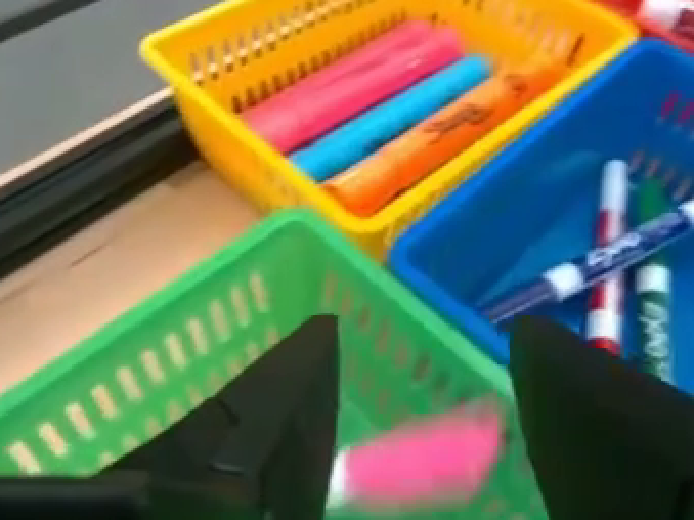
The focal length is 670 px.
Distance from the fingertips to the blurred pink marker at (416,461): 6.2 cm.
For the fingertips to be even with the green basket at (132,385), the arm must advance 4.9 cm.
The end effector points straight at the green basket at (132,385) after shifting 7.1 cm to the left and 3.9 cm down.
